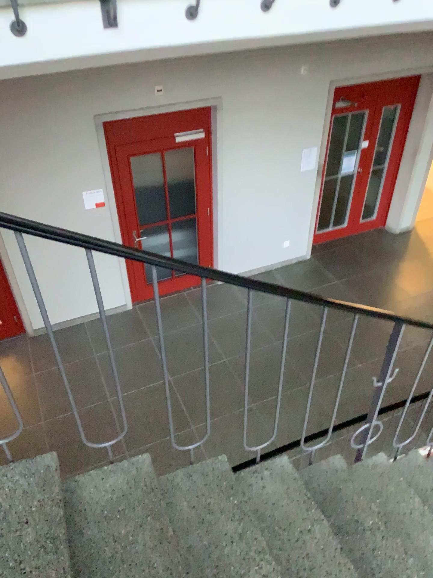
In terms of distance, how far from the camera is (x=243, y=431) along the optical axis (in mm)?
2191

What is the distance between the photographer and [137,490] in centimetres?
160

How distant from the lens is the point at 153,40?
1617 millimetres

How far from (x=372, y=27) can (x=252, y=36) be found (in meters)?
0.54

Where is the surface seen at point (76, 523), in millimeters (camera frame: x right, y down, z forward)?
(-435, 753, 1490)

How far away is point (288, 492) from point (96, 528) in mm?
826

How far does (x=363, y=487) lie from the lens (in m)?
2.19

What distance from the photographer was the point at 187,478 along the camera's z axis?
1.81m

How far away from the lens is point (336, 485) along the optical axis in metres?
2.12

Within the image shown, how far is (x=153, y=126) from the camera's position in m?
4.92

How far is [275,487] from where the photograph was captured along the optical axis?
195cm

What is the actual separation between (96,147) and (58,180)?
0.52 meters

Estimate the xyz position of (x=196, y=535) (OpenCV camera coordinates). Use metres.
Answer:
(-0.06, 0.84, 1.58)

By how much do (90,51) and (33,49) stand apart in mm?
180

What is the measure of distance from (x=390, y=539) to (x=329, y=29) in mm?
2031

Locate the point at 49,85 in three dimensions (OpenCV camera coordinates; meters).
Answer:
(-1.52, -1.80, 4.35)

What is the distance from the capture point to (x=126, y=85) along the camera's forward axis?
4660 millimetres

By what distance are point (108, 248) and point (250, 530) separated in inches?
46.8
